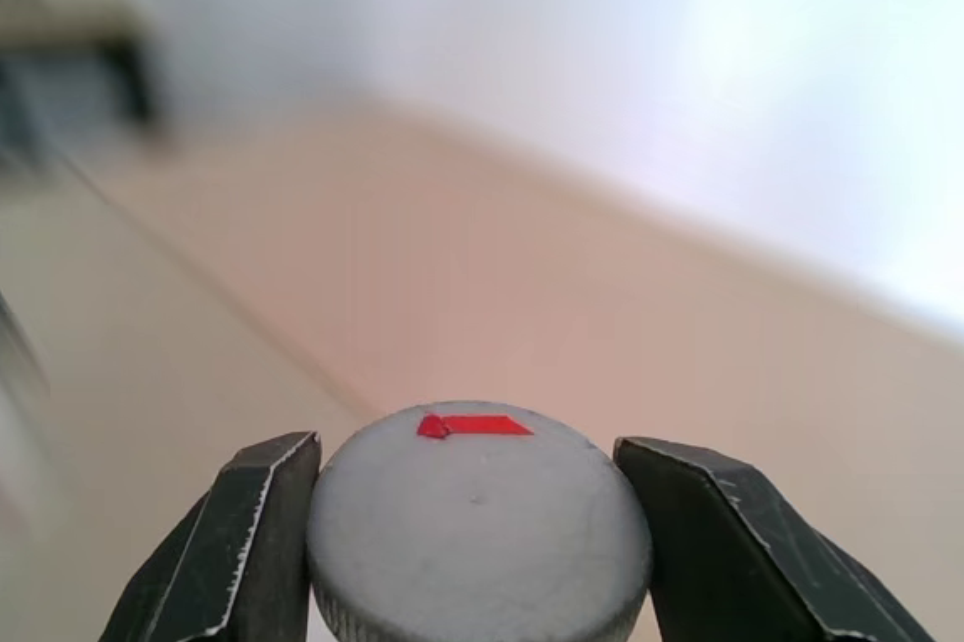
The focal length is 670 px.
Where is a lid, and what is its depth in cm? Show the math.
Pixel: (477, 545)
Edges: (309, 553), (650, 553)
Span in the image = 650 - 309 = 341 px
Actual span ~ 4.3 cm
Distance = focal length * actual span / span in the image = 670 * 4.3 / 341 = 8.4 cm
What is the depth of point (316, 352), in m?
0.434
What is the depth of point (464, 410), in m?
0.106
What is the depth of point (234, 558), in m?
0.064
